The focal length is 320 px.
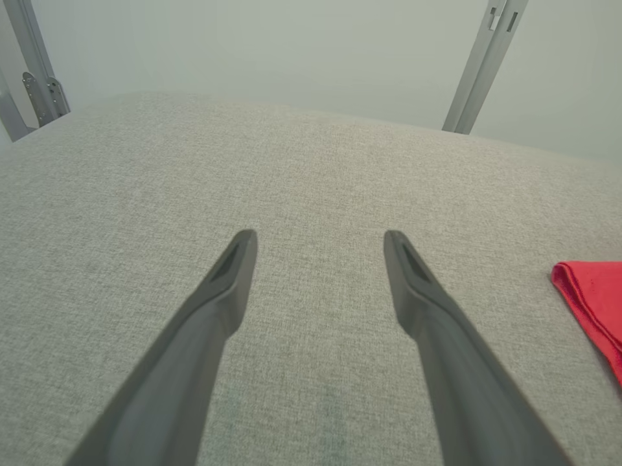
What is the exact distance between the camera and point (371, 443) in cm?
14.8

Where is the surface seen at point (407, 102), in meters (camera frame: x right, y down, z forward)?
(0.220, -0.299, 0.705)

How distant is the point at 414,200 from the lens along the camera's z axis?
0.271 meters

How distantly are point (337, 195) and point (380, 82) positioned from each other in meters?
0.532

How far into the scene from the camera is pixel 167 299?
18.5 cm

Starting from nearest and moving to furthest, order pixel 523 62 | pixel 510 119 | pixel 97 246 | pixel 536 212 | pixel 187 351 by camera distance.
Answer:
pixel 187 351 < pixel 97 246 < pixel 536 212 < pixel 523 62 < pixel 510 119

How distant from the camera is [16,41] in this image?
67.6 centimetres

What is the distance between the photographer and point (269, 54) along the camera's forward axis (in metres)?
0.674

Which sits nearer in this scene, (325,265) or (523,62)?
(325,265)

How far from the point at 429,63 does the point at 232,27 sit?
1.391 feet

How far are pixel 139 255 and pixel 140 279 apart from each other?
0.066 feet

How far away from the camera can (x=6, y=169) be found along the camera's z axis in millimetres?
268

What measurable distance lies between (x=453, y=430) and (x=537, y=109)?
2.787 feet

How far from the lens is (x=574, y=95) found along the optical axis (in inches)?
25.82

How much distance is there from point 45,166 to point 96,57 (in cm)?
63.6

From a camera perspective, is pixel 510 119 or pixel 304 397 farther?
pixel 510 119

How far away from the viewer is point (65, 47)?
0.706 metres

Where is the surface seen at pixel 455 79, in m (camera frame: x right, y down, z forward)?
(0.312, -0.333, 0.663)

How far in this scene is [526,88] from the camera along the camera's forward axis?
2.166 ft

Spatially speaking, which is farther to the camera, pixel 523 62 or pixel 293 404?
pixel 523 62

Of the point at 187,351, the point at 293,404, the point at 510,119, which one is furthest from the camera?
the point at 510,119

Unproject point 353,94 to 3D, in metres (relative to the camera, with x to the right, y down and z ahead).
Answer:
(0.098, -0.320, 0.708)

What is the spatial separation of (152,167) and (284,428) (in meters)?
0.233
